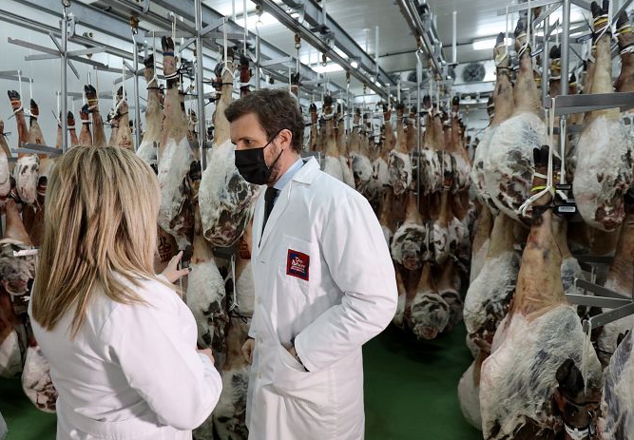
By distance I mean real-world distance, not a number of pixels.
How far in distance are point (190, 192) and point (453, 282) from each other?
2912 mm

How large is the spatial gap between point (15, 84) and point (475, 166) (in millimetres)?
4926

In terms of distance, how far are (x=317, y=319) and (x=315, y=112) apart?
10.3 feet

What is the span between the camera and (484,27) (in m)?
7.33

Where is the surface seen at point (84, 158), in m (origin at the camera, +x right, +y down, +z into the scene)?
(-0.62, -0.16, 1.19)

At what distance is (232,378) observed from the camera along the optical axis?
2.68 metres

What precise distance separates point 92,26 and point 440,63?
11.3ft

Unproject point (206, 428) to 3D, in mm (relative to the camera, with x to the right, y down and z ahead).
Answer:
(-650, 1225, 2621)

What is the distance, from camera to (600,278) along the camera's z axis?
267 cm

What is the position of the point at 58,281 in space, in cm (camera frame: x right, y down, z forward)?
(-67, 16, 115)

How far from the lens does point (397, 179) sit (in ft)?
13.6

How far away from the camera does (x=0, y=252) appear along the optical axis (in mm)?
2973

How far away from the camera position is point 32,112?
3.64 meters

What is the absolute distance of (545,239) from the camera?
1843mm

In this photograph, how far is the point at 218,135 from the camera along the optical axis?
2.51m

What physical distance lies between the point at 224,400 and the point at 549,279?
1888 millimetres

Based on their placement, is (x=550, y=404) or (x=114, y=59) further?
(x=114, y=59)

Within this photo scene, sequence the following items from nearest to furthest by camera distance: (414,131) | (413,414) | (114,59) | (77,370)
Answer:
(77,370) → (413,414) → (414,131) → (114,59)

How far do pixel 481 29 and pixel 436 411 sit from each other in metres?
6.38

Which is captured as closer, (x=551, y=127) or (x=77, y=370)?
(x=77, y=370)

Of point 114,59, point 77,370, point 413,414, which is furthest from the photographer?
point 114,59

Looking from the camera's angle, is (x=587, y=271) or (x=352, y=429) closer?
(x=352, y=429)

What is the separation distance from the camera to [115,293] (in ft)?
3.64
